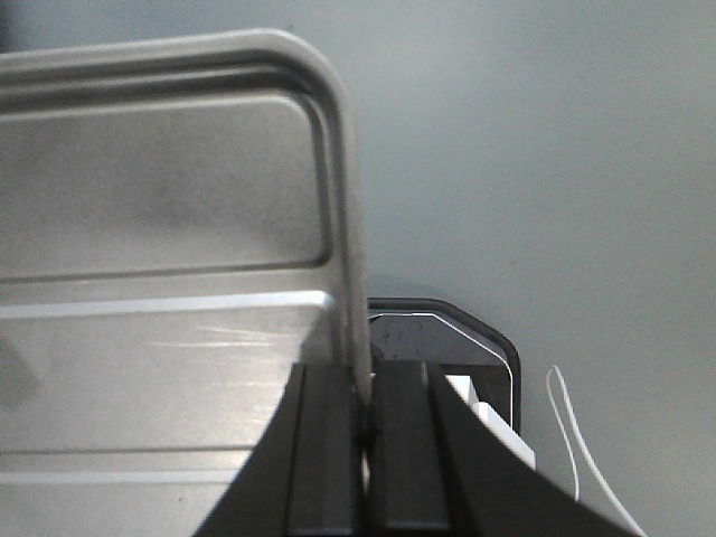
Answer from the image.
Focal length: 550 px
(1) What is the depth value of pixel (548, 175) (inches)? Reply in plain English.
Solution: Pixel (548, 175) appears at a camera distance of 36.3 inches.
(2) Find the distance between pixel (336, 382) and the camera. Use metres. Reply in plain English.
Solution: From the viewpoint of this photo, pixel (336, 382) is 0.108 metres away.
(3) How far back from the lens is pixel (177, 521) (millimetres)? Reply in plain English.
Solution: Looking through the camera, pixel (177, 521) is about 157 millimetres away.
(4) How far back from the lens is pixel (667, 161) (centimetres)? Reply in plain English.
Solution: From where the picture was taken, pixel (667, 161) is about 96.7 centimetres away.
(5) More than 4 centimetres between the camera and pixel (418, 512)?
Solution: yes
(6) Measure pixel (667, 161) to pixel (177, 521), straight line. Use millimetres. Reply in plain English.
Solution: From pixel (667, 161) to pixel (177, 521) it is 1027 millimetres.
